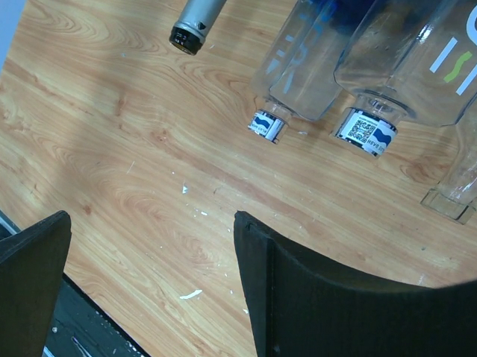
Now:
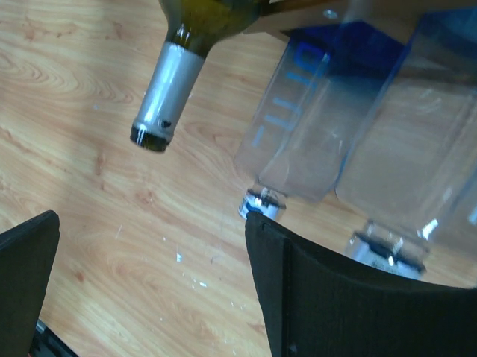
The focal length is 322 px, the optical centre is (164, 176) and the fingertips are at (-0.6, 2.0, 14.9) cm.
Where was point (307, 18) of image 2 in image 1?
out of view
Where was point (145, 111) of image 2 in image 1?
[185, 15]
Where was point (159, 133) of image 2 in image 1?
[195, 32]
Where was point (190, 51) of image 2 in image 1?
out of view
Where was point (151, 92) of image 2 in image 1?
[190, 4]
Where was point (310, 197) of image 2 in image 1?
[311, 115]
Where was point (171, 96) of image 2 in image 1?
[206, 6]
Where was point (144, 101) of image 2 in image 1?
[184, 10]
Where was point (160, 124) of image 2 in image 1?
[196, 25]
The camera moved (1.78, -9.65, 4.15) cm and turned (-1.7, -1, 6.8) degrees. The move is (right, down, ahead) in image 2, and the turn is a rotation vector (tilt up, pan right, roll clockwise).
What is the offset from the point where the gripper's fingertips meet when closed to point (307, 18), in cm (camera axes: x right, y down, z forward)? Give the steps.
Match in image 1: out of view, so can't triangulate
Depth by eye ≈ 17.7 cm
Right of the camera ≈ 8.0 cm
Down from the camera ≈ -8.8 cm
Offset = (right, down, depth) − fingertips = (8.0, -8.8, 17.7) − (-0.6, 2.0, 14.9) = (8.6, -10.8, 2.8) cm
Would the fingertips close on that exact spot? no
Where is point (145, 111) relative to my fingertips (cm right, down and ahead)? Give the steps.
Match in image 1: (185, 15)
Lens distortion: small
Corrected for the turn = (185, 15) rotated by (1.7, 1, -6.8) degrees = (171, 1)
Shift in y = 1 − 111 = -110 px
Pixels from centre = 1 − 176 = -175 px
Depth = (focal length × move down − pixels from centre × move ahead) / shift = (322 × (-9.65) − (-175) × 4.15) / (-110) = (-3107.3 − (-726.25)) / (-110) = -2381.05 / (-110) = 21.6 cm
Right of the camera = (x − centre x) × depth / focal length = (145 − 164) × 21.6 / 322 = -1.3 cm
Down from the camera = (y − centre y) × depth / focal length = (111 − 176) × 21.6 / 322 = -4.4 cm
Offset = (right, down, depth) − fingertips = (-1.3, -4.4, 21.6) − (-0.6, 2.0, 14.9) = (-0.7, -6.4, 6.7) cm
Would the fingertips close on that exact spot? no
